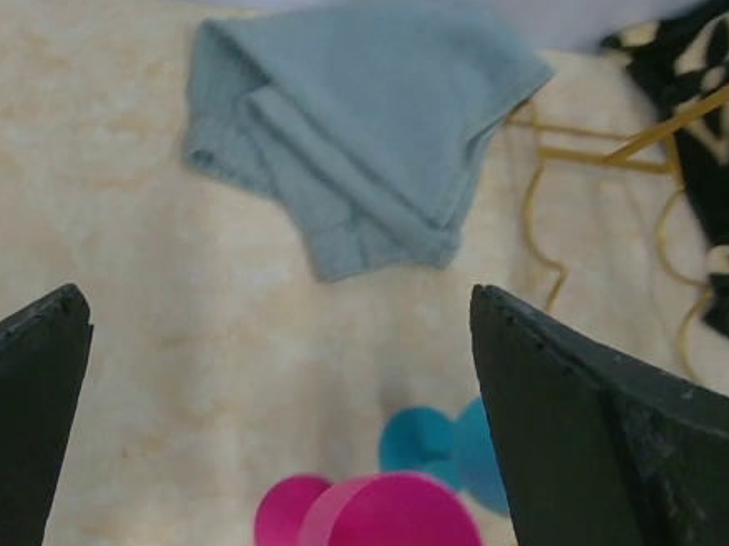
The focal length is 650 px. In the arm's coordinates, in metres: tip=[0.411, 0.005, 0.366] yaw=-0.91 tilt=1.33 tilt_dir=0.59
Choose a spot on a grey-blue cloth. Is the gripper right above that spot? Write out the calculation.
Grey-blue cloth: pixel (354, 112)
Going straight down, the gripper lands at: (162, 454)
Gap right in the picture ≈ 0.138 m
Gap up in the picture ≈ 0.275 m
Picture right, in the arm's axes = (cos(yaw), sin(yaw)) = (cos(-0.91), sin(-0.91)) = (0.614, -0.790)
Picture up, in the arm's axes = (-sin(yaw), cos(yaw)) = (0.790, 0.614)
Move = gap right × picture right + gap up × picture up = 0.138 × (0.614, -0.790) + 0.275 × (0.790, 0.614) = (0.302, 0.060) m
New position = tip + move = (0.411, 0.005) + (0.302, 0.060) = (0.713, 0.065) m
Length of the move = √(0.302² + 0.060²) = 0.308 m
Lined up (within 0.02 m)? 0.308 ≥ 0.02, so no
